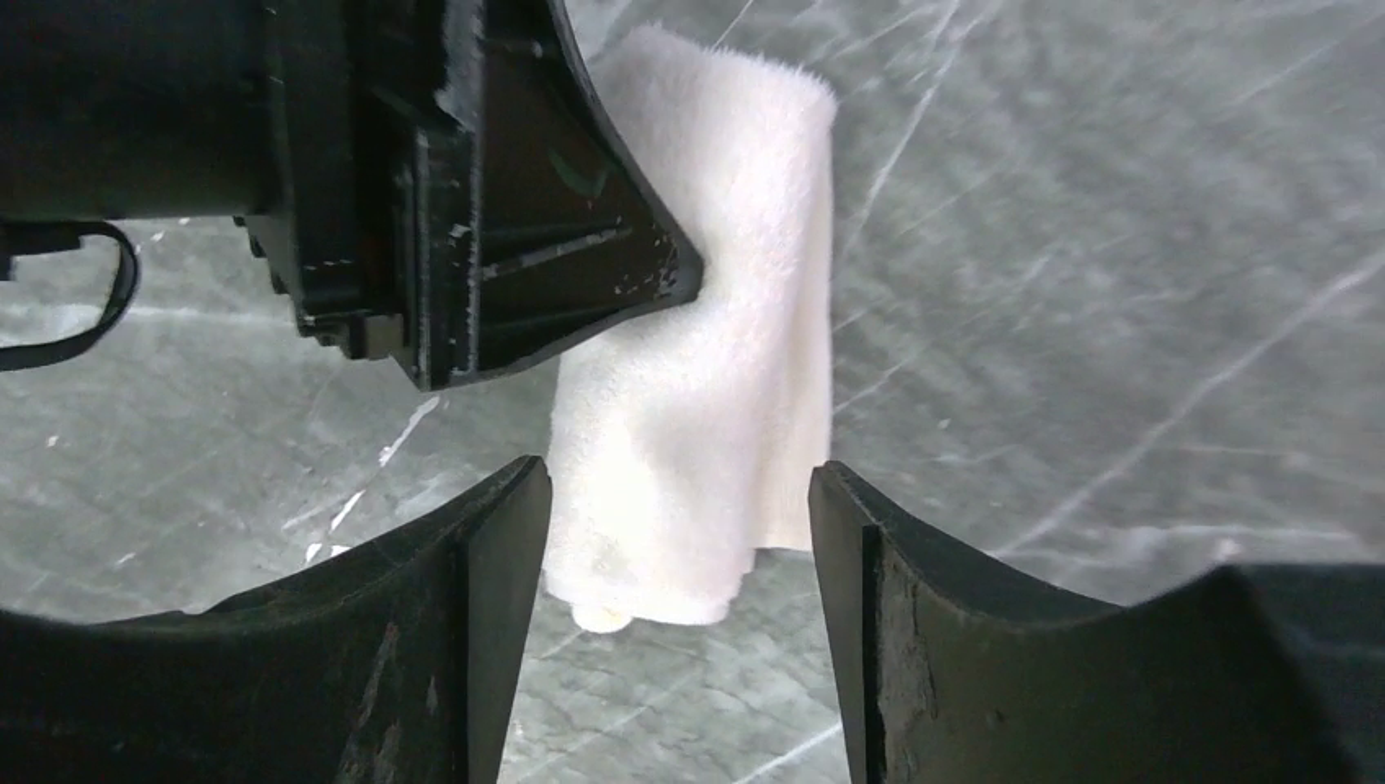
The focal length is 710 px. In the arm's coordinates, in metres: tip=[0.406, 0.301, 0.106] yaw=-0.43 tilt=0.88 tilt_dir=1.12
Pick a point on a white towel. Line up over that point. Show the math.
White towel: at (694, 392)
Going straight down, the gripper lands at: (680, 455)
Offset right in the picture ≈ 0.004 m
Offset up in the picture ≈ 0.017 m
Picture right, in the arm's axes = (cos(yaw), sin(yaw)) = (cos(-0.43), sin(-0.43)) = (0.909, -0.417)
Picture up, in the arm's axes = (-sin(yaw), cos(yaw)) = (0.417, 0.909)
Move = offset right × picture right + offset up × picture up = 0.004 × (0.909, -0.417) + 0.017 × (0.417, 0.909) = (0.011, 0.014) m
Goal = tip + move = (0.406, 0.301) + (0.011, 0.014) = (0.417, 0.315) m
Distance to move = √(0.011² + 0.014²) = 0.018 m
Already lined up (within 0.02 m)? 0.018 < 0.02, so yes
